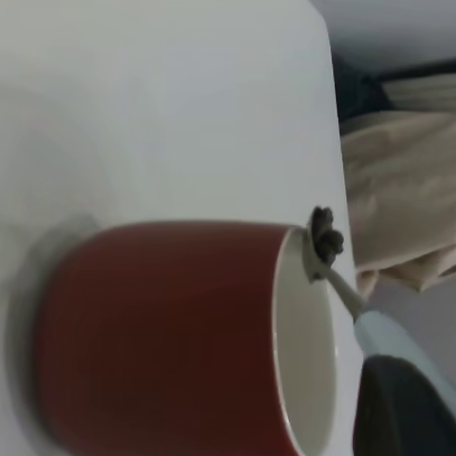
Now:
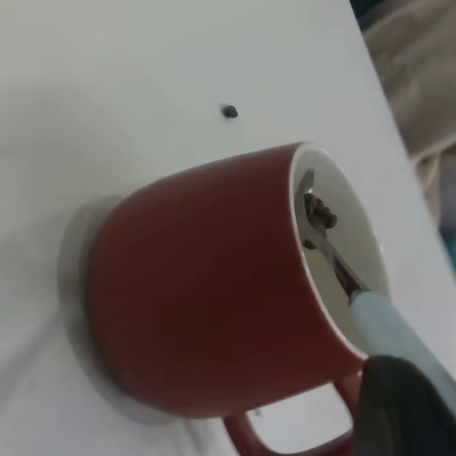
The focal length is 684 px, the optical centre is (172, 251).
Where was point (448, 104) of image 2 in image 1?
[400, 226]
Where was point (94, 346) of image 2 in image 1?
[27, 374]
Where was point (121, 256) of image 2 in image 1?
[84, 287]
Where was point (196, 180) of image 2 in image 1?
[181, 232]
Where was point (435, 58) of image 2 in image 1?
[399, 180]
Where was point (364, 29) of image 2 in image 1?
[343, 134]
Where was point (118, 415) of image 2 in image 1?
[31, 453]
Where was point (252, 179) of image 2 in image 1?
[241, 246]
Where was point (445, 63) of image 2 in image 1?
[407, 187]
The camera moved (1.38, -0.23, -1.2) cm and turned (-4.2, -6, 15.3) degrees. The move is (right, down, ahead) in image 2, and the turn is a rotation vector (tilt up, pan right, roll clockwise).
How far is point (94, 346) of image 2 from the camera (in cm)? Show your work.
Match in image 1: (27, 374)
Lens distortion: small
Corrected for the turn = (27, 374) rotated by (4.2, 6, -15.3) degrees = (131, 346)
Disparity in x = 131 - 94 = 37 px
Pixels from centre = 131 - 172 = -41 px
Depth = (focal length * move right - pixels from centre * move ahead) / disparity = (684 * 1.38 - (-41) * (-1.2)) / 37 = (943.92 - 49.2) / 37 = 894.72 / 37 = 24.2 cm
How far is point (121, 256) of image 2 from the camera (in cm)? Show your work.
Match in image 1: (84, 287)
Lens distortion: small
Corrected for the turn = (84, 287) rotated by (4.2, 6, -15.3) degrees = (161, 250)
Disparity in x = 161 - 121 = 40 px
Pixels from centre = 161 - 172 = -11 px
Depth = (focal length * move right - pixels from centre * move ahead) / disparity = (684 * 1.38 - (-11) * (-1.2)) / 40 = (943.92 - 13.2) / 40 = 930.72 / 40 = 23.3 cm
